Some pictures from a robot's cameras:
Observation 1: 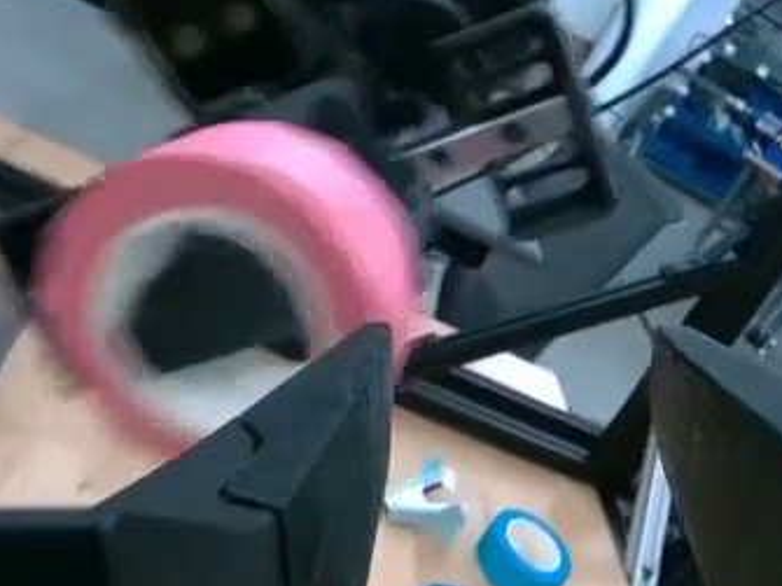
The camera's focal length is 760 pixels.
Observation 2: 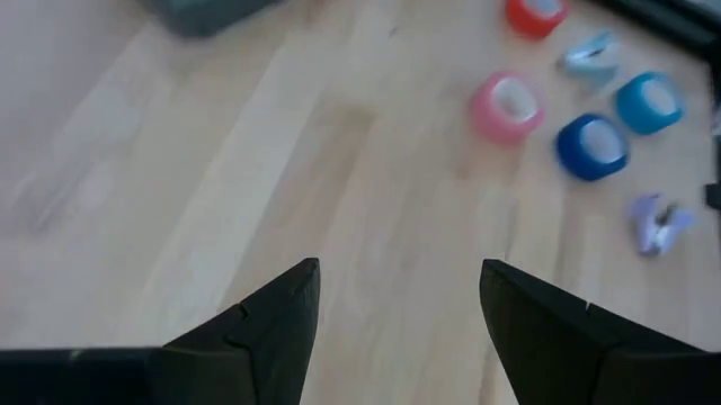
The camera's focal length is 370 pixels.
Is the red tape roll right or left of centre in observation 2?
Right.

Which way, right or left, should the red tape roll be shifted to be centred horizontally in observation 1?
Right.

